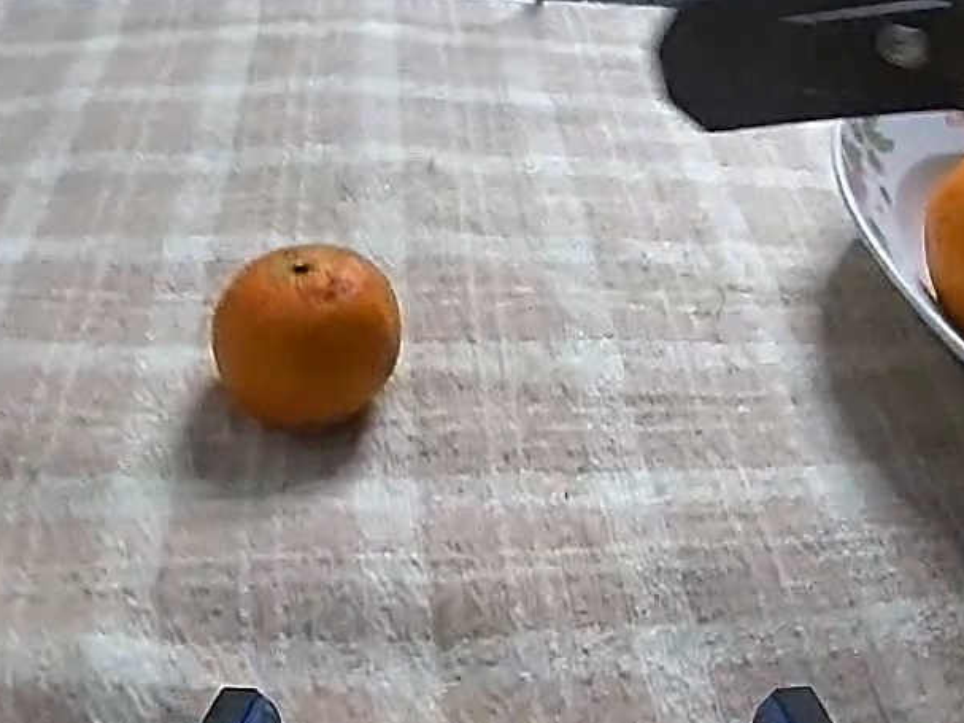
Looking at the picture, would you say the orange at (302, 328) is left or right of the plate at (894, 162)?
Left
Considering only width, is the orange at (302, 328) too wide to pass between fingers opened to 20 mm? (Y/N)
Y
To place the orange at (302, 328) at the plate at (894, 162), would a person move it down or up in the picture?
Up
